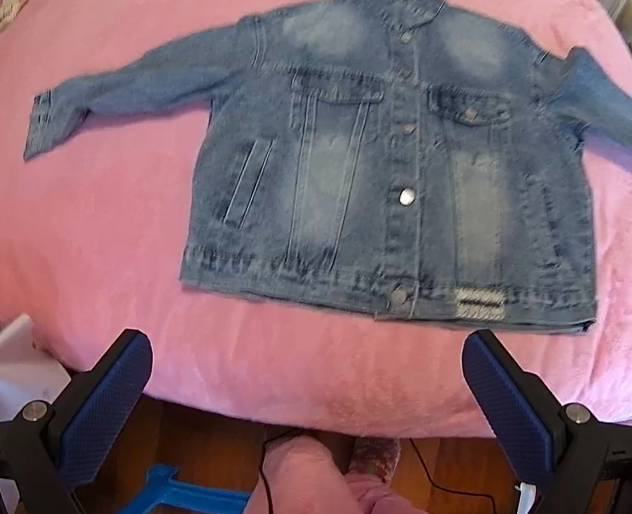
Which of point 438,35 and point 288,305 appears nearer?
point 288,305

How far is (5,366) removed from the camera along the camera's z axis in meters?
0.308

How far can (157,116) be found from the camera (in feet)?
1.529

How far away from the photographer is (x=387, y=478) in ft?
2.253

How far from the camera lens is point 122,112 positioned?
1.517 ft

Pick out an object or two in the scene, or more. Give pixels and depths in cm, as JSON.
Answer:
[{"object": "pink bed", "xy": [79, 206], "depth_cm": 42.7}]

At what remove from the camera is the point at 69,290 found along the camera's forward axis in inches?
15.46

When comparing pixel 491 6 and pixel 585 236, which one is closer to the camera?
pixel 585 236

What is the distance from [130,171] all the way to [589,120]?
0.666 meters

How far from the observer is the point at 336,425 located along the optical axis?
14.83 inches

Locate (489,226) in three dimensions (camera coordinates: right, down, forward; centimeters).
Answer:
(20.1, -3.3, 39.5)

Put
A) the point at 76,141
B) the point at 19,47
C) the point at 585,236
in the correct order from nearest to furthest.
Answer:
the point at 585,236, the point at 76,141, the point at 19,47

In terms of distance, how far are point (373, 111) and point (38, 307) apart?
51.7cm

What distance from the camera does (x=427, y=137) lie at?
436 mm

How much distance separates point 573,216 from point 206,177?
465 mm

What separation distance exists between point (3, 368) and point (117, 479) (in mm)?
679

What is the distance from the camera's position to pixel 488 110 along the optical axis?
0.445m

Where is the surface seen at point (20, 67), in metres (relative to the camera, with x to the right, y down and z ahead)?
(-0.678, -0.415, 0.555)
